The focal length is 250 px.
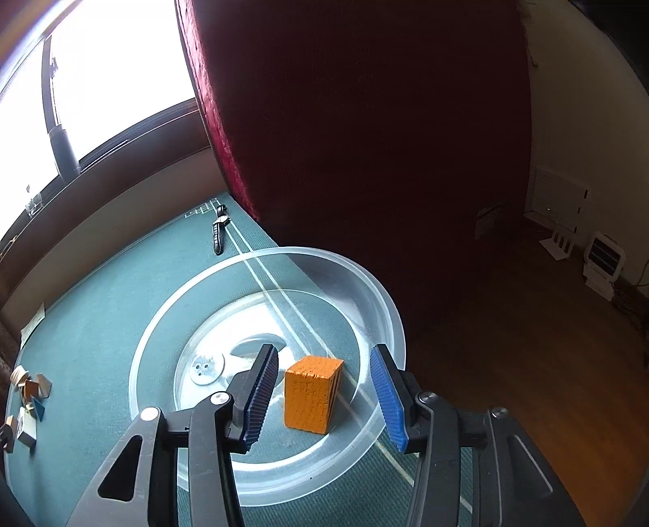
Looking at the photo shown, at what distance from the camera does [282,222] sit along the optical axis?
0.44 m

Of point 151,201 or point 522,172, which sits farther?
point 522,172

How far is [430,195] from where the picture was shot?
0.62 meters

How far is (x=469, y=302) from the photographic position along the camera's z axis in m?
1.01

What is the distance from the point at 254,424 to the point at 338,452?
0.194 feet

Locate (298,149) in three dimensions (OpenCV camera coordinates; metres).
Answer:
(-0.048, -0.237, 0.389)

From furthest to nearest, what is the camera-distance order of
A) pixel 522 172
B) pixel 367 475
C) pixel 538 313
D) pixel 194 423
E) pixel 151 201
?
pixel 522 172 → pixel 538 313 → pixel 151 201 → pixel 367 475 → pixel 194 423

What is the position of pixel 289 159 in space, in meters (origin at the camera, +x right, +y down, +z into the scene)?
(-0.064, -0.218, 0.391)

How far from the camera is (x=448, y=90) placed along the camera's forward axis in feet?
1.56

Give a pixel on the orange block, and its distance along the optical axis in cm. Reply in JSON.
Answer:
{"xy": [311, 399], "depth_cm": 14.7}

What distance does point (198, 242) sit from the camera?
1.239 feet

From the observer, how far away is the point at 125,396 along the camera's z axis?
177 mm

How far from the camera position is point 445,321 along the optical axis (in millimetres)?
965

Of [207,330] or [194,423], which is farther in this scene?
[207,330]

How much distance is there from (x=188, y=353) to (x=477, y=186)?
97.9 cm

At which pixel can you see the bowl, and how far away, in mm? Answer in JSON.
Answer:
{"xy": [390, 312], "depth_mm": 169}

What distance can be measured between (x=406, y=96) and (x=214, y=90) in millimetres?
408

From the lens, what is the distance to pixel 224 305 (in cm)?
25.3

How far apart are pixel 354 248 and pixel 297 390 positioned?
1.447ft
